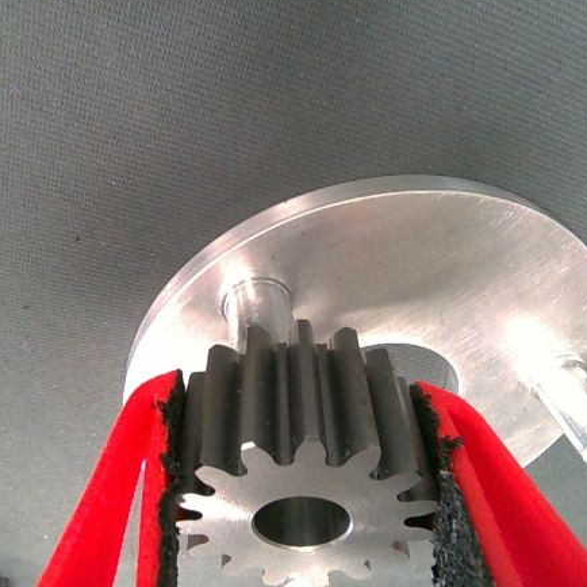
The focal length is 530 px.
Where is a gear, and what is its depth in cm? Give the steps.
Location: (307, 482)
Edges: (180, 452), (425, 456)
Apparent size = sqrt((425 - 180)**2 + (456 - 452)**2) = 245 px
True size ~ 3.8 cm
Depth = focal length * true size / apparent size = 530 * 3.8 / 245 = 8.2 cm
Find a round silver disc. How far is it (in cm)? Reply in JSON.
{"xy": [455, 268], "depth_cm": 12.0}
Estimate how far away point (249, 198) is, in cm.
11.3
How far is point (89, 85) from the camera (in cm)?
9.6
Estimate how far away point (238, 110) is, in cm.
10.1
